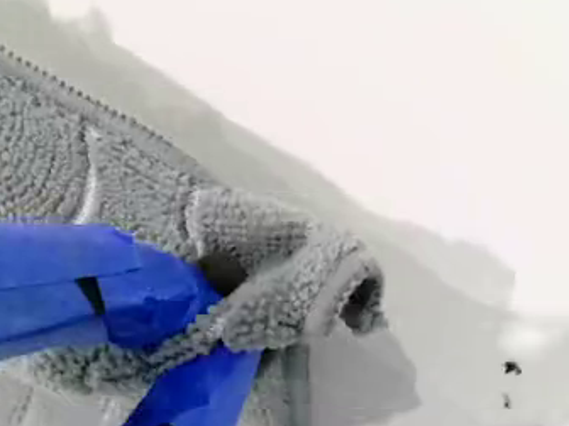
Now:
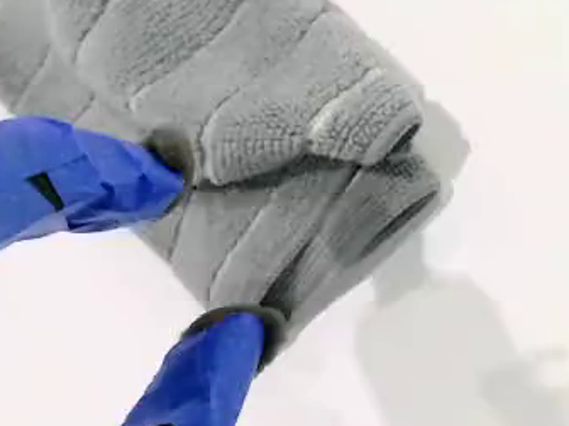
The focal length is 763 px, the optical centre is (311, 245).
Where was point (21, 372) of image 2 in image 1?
out of view
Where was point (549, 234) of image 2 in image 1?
out of view
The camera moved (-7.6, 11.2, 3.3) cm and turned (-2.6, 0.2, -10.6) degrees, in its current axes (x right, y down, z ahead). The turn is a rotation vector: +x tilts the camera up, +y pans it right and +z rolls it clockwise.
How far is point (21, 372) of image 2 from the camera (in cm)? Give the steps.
Match in image 1: out of view, so can't triangulate
Depth by eye ≈ 27.6 cm
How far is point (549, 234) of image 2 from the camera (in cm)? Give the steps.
Match in image 1: out of view, so can't triangulate
Depth by eye ≈ 19.2 cm
